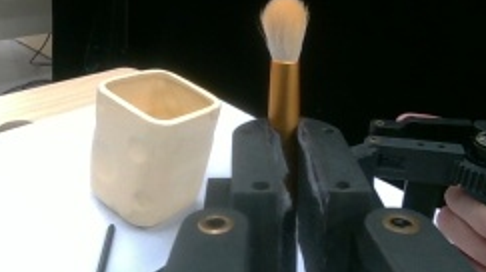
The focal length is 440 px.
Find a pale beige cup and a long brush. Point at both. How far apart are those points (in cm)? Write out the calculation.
Pale beige cup: at (173, 153), depth ≈ 33.7 cm
Long brush: at (285, 17), depth ≈ 9.1 cm
Gap in the image plane ≈ 7.6 cm
Depth gap = 33.7 - 9.1 = 24.6 cm
Total distance = √(gap in the image plane² + depth gap²) = √(7.6² + 24.6²) = 25.7 cm
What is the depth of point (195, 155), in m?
0.363
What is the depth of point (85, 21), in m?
1.388
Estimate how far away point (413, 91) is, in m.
1.000
